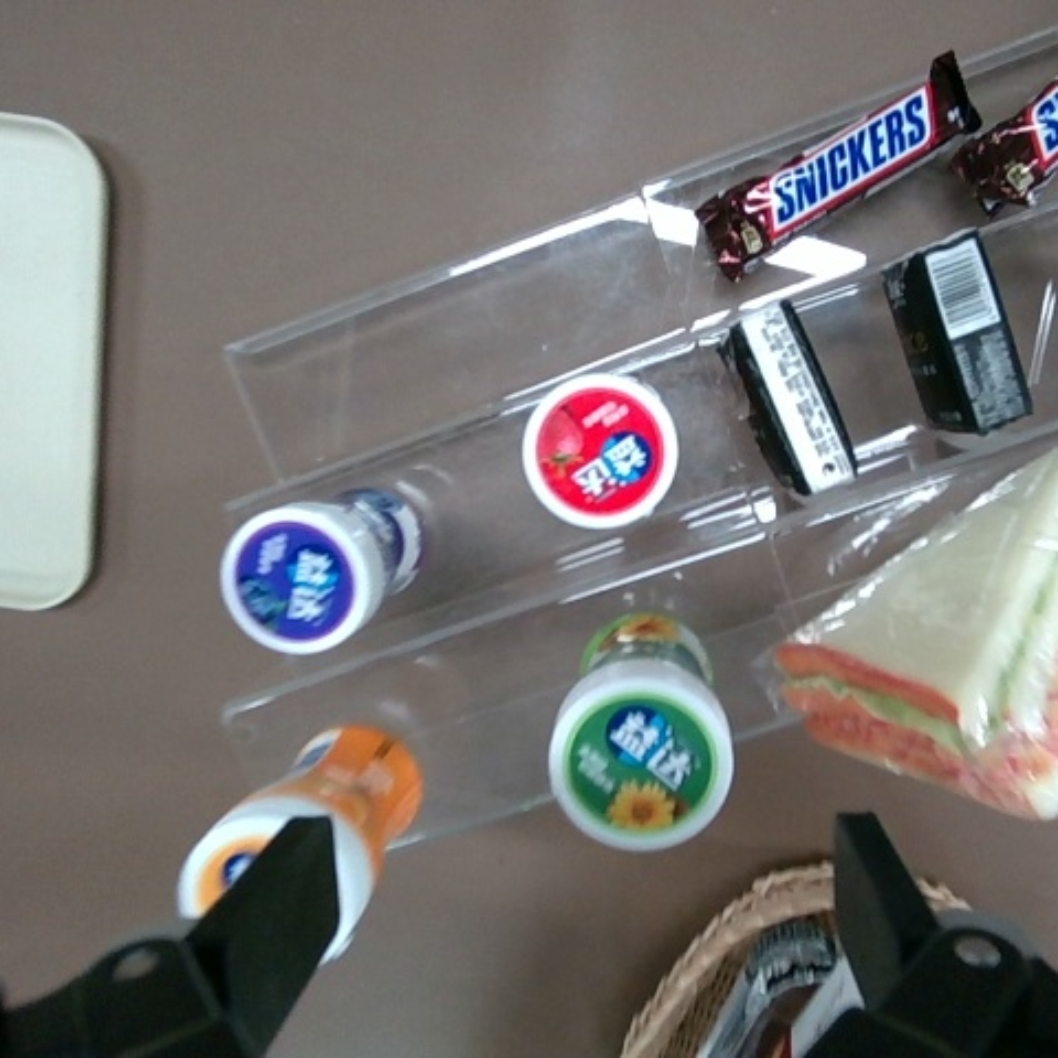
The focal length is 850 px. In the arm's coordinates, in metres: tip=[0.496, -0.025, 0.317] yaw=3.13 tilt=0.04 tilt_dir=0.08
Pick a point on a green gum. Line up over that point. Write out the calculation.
Green gum: pixel (642, 743)
Spot straight below the gripper: (631, 663)
Gap right in the picture ≈ 0.004 m
Gap up in the picture ≈ -0.022 m
Picture right, in the arm's axes = (cos(yaw), sin(yaw)) = (cos(3.13), sin(3.13)) = (-1.000, 0.012)
Picture up, in the arm's axes = (-sin(yaw), cos(yaw)) = (-0.012, -1.000)
Move = gap right × picture right + gap up × picture up = 0.004 × (-1.000, 0.012) + (-0.022) × (-0.012, -1.000) = (-0.004, 0.022) m
Target = tip + move = (0.496, -0.025) + (-0.004, 0.022) = (0.492, -0.003) m
Length of the move = √((-0.004)² + 0.022²) = 0.022 m
Lined up already (within 0.02 m)? 0.022 ≥ 0.02, so no
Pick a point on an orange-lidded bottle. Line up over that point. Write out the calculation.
Orange-lidded bottle: pixel (364, 781)
Spot straight below the gripper: (631, 663)
Gap right in the picture ≈ -0.099 m
Gap up in the picture ≈ -0.054 m
Picture right, in the arm's axes = (cos(yaw), sin(yaw)) = (cos(3.13), sin(3.13)) = (-1.000, 0.012)
Picture up, in the arm's axes = (-sin(yaw), cos(yaw)) = (-0.012, -1.000)
Move = gap right × picture right + gap up × picture up = -0.099 × (-1.000, 0.012) + (-0.054) × (-0.012, -1.000) = (0.100, 0.053) m
Target = tip + move = (0.496, -0.025) + (0.100, 0.053) = (0.596, 0.028) m
Length of the move = √(0.100² + 0.053²) = 0.113 m
Lined up already (within 0.02 m)? 0.113 ≥ 0.02, so no
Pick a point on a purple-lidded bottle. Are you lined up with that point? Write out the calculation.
Purple-lidded bottle: pixel (307, 576)
Spot straight below the gripper: (631, 663)
Gap right in the picture ≈ -0.120 m
Gap up in the picture ≈ 0.019 m
Picture right, in the arm's axes = (cos(yaw), sin(yaw)) = (cos(3.13), sin(3.13)) = (-1.000, 0.012)
Picture up, in the arm's axes = (-sin(yaw), cos(yaw)) = (-0.012, -1.000)
Move = gap right × picture right + gap up × picture up = -0.120 × (-1.000, 0.012) + 0.019 × (-0.012, -1.000) = (0.120, -0.020) m
Target = tip + move = (0.496, -0.025) + (0.120, -0.020) = (0.616, -0.045) m
Length of the move = √(0.120² + (-0.020)²) = 0.122 m
Lined up (within 0.02 m)? 0.122 ≥ 0.02, so no
